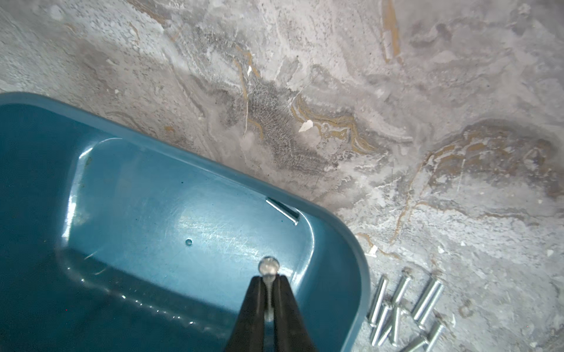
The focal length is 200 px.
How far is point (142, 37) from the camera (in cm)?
15.8
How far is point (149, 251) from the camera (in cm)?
17.7
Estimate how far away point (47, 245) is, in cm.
16.6
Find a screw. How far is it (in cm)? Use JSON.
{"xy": [380, 291], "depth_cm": 17.9}
